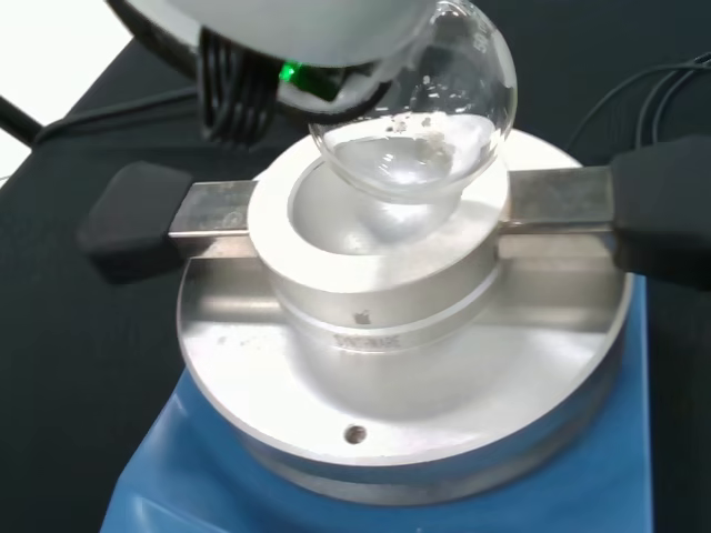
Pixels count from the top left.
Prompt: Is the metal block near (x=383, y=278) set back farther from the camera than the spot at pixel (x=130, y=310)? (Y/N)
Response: N

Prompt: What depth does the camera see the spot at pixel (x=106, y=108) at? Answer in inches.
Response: 19.7 in

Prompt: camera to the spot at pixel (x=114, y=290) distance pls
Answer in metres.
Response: 0.364 m

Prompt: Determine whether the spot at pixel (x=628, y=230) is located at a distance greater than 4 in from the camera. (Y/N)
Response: Y

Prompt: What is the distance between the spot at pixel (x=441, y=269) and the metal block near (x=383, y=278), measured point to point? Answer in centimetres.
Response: 1.5 cm

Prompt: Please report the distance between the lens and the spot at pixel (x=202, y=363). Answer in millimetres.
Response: 205 mm

